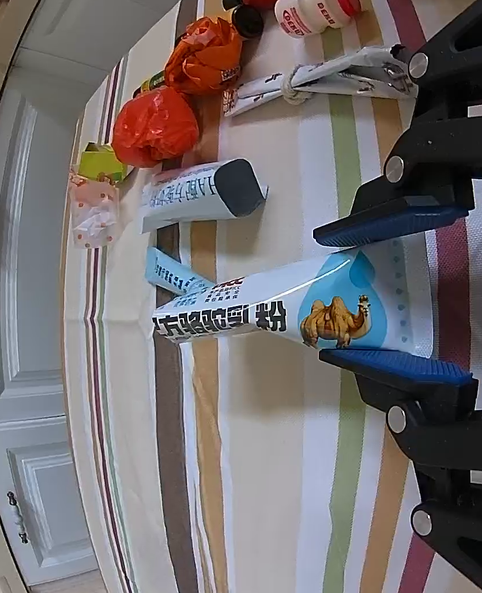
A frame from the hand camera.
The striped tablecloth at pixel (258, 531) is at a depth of 0.165 metres.
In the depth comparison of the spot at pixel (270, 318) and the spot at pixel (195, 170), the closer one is the spot at pixel (270, 318).
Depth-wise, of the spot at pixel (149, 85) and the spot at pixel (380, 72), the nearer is the spot at pixel (380, 72).
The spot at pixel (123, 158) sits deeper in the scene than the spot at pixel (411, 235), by 0.120 metres.
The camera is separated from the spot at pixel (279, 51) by 0.163 metres.
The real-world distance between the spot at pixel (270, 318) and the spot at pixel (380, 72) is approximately 0.102 metres.
